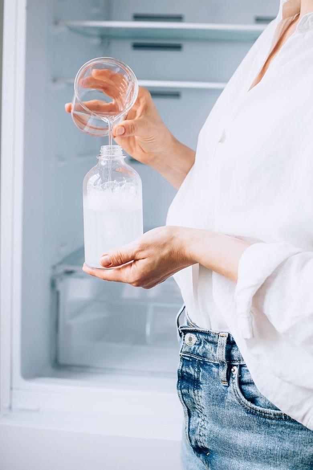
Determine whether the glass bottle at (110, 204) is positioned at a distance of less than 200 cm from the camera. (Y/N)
Y

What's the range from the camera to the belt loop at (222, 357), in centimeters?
90.8 cm from the camera.

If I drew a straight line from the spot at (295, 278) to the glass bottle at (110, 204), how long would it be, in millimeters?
276 mm or so.

